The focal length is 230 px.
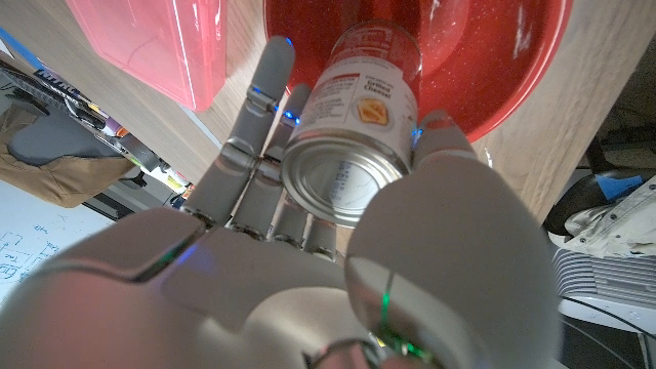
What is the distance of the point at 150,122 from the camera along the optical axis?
43.2 centimetres

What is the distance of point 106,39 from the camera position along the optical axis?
21.4 centimetres

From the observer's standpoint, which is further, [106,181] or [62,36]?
[106,181]

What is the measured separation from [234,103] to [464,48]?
26.1 cm

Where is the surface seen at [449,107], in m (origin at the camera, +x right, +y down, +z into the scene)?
(0.099, -0.060, 0.179)

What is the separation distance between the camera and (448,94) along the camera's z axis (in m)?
0.18

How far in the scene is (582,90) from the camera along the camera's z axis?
0.16 meters

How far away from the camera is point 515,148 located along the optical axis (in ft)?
0.70

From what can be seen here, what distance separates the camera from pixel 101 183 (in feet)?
4.77

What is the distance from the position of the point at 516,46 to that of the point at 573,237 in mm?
1070

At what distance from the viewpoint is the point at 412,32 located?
0.17 metres

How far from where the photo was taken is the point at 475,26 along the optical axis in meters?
0.15

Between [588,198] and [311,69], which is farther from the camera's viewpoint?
[588,198]

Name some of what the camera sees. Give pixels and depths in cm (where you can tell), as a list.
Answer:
- red bowl [493, 62]: 14.5 cm
- pink tray [154, 41]: 21.7 cm
- soup can [355, 133]

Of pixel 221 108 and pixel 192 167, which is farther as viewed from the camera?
pixel 192 167

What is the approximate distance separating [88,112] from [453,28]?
1039mm

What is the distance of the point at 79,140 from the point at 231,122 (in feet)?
5.26

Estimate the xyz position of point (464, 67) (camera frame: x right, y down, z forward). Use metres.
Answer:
(0.103, -0.083, 0.165)
